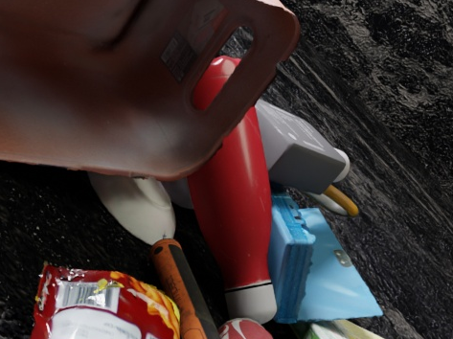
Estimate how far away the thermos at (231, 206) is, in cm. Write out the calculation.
Edge pixels: (214, 58), (261, 323)
Actual size across the line of sight ~ 24.2 cm
Size in pixels = sqrt((261 - 214)**2 + (323 - 58)**2) = 269 px
Focal length ~ 880 px
Depth = focal length * actual size / size in pixels = 880 * 24.2 / 269 = 79.2 cm
